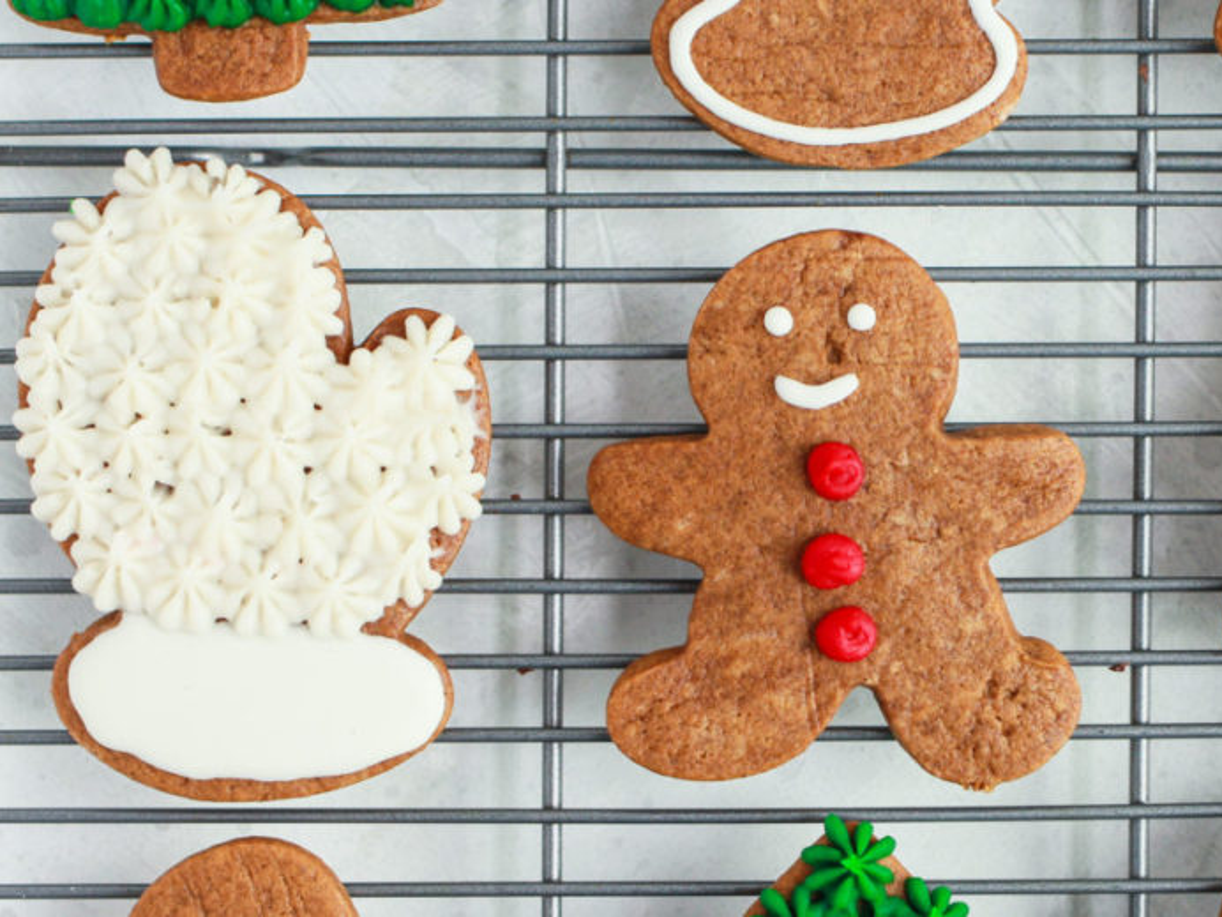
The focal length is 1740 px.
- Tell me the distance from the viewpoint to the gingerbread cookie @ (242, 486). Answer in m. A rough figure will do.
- About 0.27 m from the camera.
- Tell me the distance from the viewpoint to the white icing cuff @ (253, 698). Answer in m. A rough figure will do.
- About 0.28 m from the camera.
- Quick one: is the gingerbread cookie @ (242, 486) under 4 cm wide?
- No
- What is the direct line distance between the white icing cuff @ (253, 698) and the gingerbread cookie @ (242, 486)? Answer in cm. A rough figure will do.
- Estimated: 3 cm.
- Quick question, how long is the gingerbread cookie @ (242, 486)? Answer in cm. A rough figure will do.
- That's around 10 cm.
